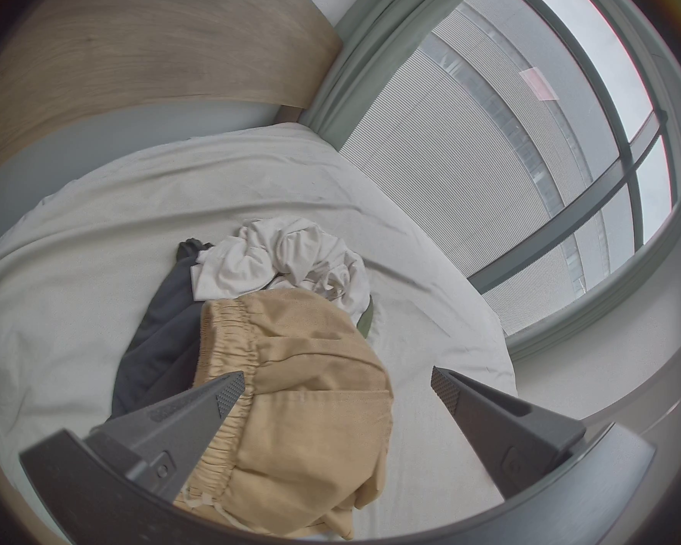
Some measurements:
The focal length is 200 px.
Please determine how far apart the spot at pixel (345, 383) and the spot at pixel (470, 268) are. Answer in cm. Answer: That's roughly 157.6 centimetres.
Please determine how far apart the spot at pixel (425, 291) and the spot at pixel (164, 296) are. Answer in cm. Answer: That's roughly 68.6 centimetres.
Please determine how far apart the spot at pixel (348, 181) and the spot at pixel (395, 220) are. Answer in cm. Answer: That's roughly 27.7 centimetres.
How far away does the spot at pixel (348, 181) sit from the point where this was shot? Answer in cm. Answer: I'd estimate 76.9 centimetres.
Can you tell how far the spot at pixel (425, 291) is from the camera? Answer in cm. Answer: It's 65.4 centimetres away.
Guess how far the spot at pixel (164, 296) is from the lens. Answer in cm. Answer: 18.1 centimetres, roughly.
